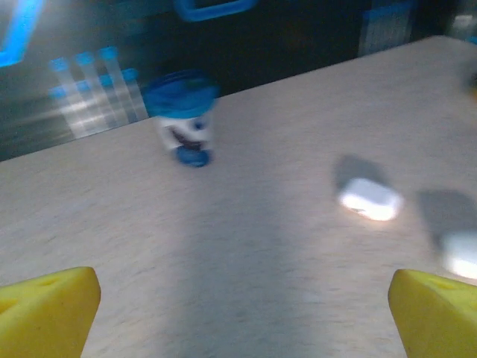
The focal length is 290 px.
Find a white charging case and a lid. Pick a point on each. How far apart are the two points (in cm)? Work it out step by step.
White charging case: at (365, 197), depth ~ 31.4 cm
Lid: at (182, 95), depth ~ 36.4 cm
Gap in the image plane ~ 24.2 cm
Depth gap = 36.4 - 31.4 = 5.0 cm
Total distance = sqrt(gap in the image plane**2 + depth gap**2) = sqrt(24.2**2 + 5.0**2) = 24.7 cm
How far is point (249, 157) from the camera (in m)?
0.42
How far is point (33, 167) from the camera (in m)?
0.46
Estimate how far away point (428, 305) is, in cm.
7.3
